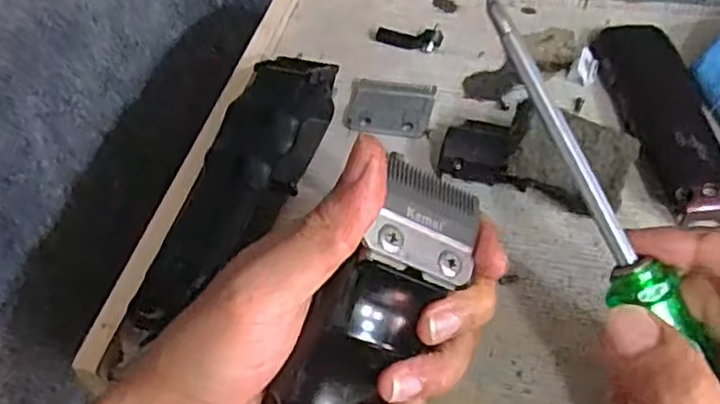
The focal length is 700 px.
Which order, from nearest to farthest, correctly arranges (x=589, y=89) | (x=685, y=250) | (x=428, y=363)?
(x=685, y=250) < (x=428, y=363) < (x=589, y=89)

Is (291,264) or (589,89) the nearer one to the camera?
(291,264)

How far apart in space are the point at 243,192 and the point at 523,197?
0.461 ft

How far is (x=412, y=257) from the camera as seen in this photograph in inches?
9.39

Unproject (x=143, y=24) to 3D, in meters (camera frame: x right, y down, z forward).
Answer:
(-0.177, -0.145, 0.569)

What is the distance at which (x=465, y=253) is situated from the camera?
0.247 m

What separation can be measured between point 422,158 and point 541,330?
115 millimetres

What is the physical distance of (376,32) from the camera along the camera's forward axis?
43.6cm

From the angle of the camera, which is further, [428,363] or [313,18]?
[313,18]

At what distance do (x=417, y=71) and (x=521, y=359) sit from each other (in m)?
0.192

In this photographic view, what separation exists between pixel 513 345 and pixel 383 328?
72 millimetres

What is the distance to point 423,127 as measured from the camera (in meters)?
0.387

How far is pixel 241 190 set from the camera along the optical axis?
341 mm

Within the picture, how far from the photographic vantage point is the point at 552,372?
0.966 ft

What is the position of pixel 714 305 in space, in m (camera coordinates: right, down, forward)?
(0.120, 0.035, 0.236)

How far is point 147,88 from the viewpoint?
23.19 inches

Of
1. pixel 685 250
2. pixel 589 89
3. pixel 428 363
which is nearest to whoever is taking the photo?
pixel 685 250

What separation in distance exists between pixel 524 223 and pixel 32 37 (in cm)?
33.4

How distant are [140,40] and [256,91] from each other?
24.5cm

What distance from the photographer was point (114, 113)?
54.4 centimetres

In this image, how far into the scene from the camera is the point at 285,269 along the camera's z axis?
0.226 metres

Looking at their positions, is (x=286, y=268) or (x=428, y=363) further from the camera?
(x=428, y=363)

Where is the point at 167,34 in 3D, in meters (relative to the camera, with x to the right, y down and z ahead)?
(-0.166, -0.145, 0.601)
